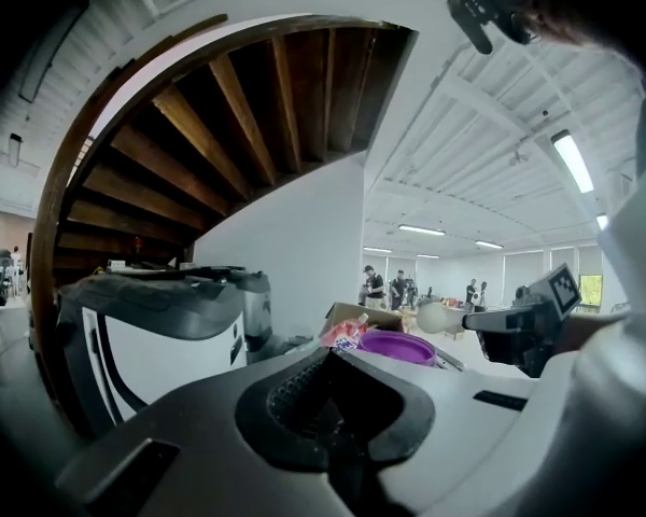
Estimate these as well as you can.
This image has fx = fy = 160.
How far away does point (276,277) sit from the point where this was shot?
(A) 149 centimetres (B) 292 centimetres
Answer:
A
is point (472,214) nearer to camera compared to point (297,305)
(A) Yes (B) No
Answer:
B
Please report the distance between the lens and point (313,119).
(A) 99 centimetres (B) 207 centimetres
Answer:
A
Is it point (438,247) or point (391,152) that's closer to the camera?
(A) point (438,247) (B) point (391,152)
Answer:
B
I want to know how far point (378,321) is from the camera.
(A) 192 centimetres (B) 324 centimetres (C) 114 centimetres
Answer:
C
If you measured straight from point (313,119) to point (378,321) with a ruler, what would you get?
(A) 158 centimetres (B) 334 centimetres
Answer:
A
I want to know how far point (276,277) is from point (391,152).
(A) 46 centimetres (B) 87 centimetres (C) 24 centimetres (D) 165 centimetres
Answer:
D
